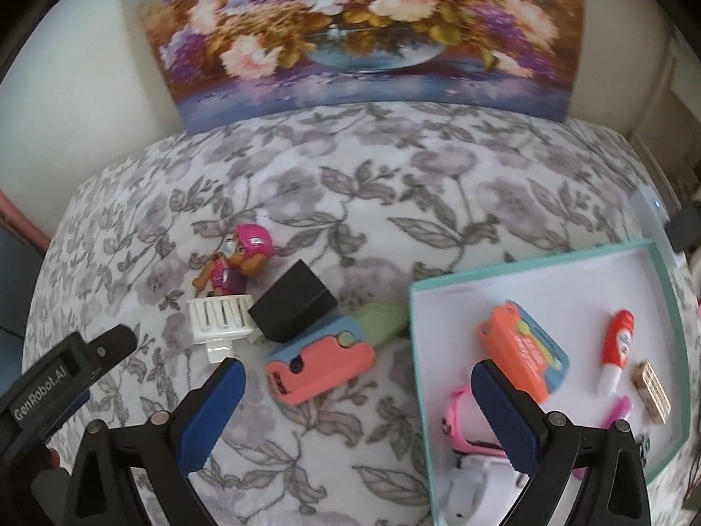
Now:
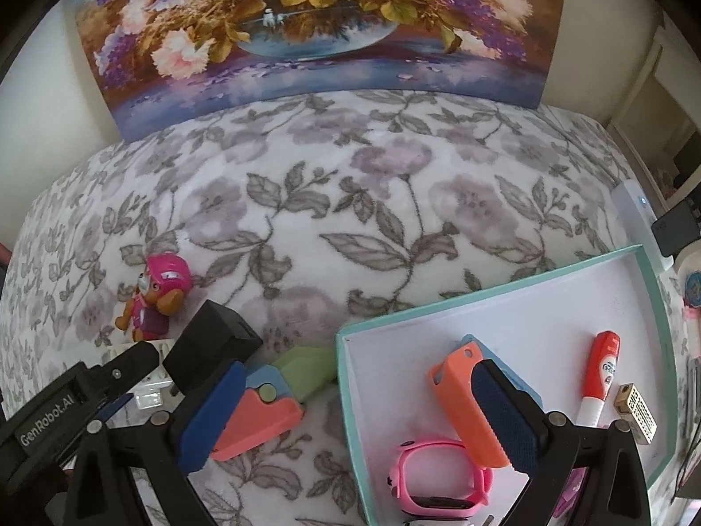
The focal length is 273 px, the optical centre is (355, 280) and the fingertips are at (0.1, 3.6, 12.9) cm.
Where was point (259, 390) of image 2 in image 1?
[338, 337]
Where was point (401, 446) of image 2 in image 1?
[455, 392]
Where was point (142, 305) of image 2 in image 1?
[224, 267]
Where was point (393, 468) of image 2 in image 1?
[448, 409]
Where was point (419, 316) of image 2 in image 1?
[470, 281]
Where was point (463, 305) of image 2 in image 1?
[504, 276]
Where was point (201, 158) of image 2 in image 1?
[274, 151]
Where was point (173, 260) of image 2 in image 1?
[259, 230]
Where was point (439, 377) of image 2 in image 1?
[487, 330]
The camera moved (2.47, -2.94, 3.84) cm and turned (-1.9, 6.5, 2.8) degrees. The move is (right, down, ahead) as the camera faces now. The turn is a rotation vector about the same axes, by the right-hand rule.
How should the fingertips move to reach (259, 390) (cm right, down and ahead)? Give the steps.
In image 1: (338, 337)
Lens distortion: too large to triangulate
Estimated depth ≈ 13.7 cm
Right of the camera ≈ -5.4 cm
Down from the camera ≈ 6.2 cm
From the fingertips = (right, down, depth) − fingertips = (-5.4, 6.2, 13.7) − (0.1, 3.6, 12.9) = (-5.5, 2.6, 0.8) cm
Would the fingertips close on that exact spot? no
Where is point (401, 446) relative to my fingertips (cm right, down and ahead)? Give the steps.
In image 1: (455, 392)
Lens distortion: too large to triangulate
Estimated depth ≈ 13.0 cm
Right of the camera ≈ 2.5 cm
Down from the camera ≈ 9.2 cm
From the fingertips = (right, down, depth) − fingertips = (2.5, 9.2, 13.0) − (0.1, 3.6, 12.9) = (2.4, 5.6, 0.1) cm
Would the fingertips close on that exact spot? no
